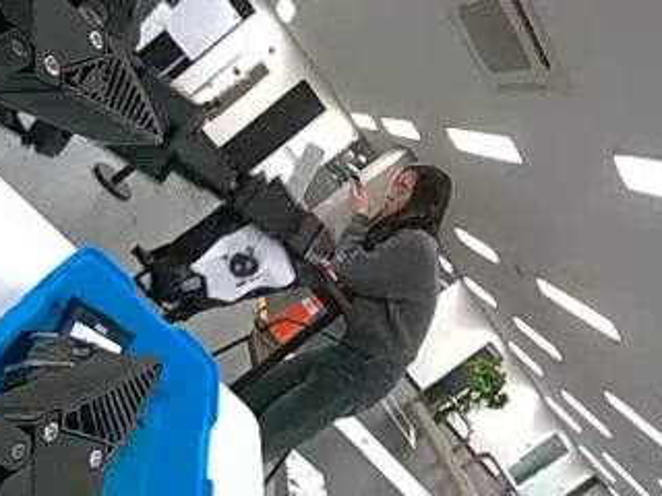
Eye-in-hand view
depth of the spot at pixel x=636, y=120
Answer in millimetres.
It's about 2508 mm away.

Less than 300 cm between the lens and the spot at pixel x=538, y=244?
no

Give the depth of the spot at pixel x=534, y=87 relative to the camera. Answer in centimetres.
About 302 cm from the camera.

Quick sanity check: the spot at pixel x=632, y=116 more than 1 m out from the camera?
yes

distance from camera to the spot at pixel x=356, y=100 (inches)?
It's roughly 256 in from the lens.

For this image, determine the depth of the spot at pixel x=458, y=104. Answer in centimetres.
It's 411 cm away.

